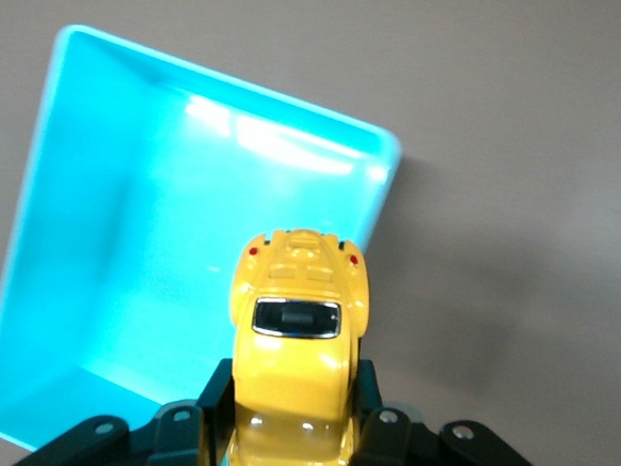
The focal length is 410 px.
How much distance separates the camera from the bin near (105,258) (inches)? 16.1 inches.
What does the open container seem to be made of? It seems to be made of shiny plastic.
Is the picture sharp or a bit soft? It is a bit soft, with slightly blurry edges.
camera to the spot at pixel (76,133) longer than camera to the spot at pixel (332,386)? Yep.
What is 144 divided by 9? 16
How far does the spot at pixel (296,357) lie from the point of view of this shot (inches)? 5.0 inches.
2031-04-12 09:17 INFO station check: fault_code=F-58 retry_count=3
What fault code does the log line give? F-58
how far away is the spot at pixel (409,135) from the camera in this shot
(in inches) 13.8 inches.
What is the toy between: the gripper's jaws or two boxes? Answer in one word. Jaws
